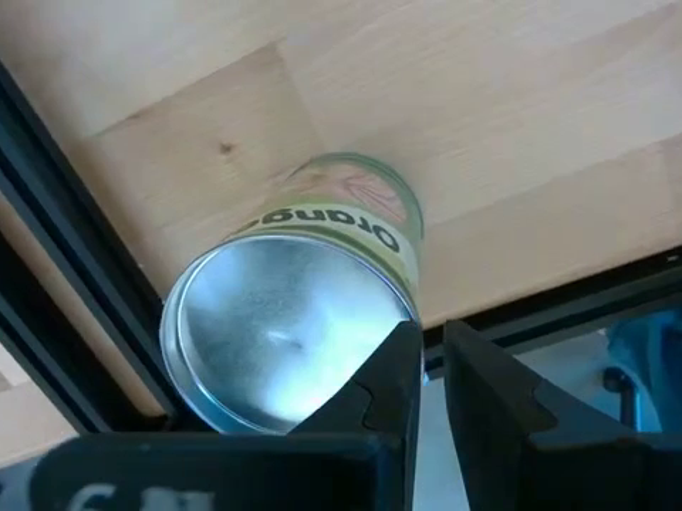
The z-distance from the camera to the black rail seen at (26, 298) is 23.6 centimeters.
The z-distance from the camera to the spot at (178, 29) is 18.7 centimeters.
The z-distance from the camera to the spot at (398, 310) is 11.5 centimeters.
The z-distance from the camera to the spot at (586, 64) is 16.7 centimeters.
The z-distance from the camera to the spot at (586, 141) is 17.8 centimeters.
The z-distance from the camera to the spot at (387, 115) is 18.7 centimeters.
